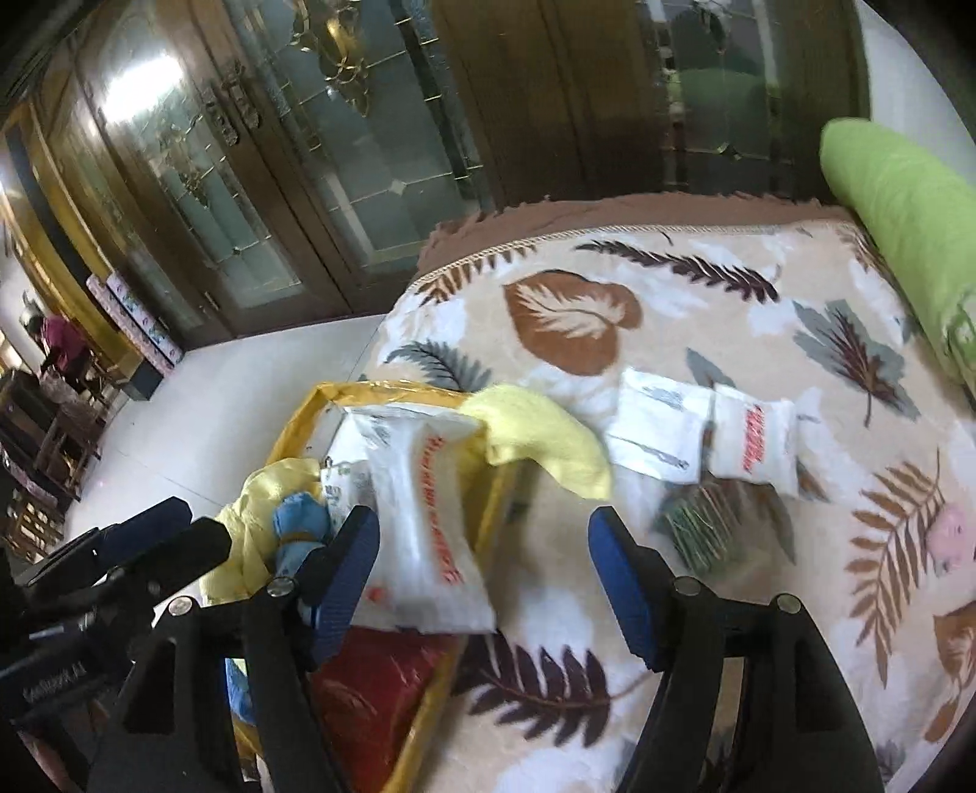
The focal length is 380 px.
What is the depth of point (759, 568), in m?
0.17
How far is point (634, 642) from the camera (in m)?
0.07
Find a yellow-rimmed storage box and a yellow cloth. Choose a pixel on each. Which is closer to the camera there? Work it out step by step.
Yellow-rimmed storage box: at (391, 388), depth ≈ 27.0 cm
Yellow cloth: at (543, 437), depth ≈ 20.0 cm
Compare the depths: 20.0 < 27.0
Closer: yellow cloth
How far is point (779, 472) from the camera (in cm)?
18.9
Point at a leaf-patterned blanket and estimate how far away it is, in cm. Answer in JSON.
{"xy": [702, 293], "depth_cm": 29.4}
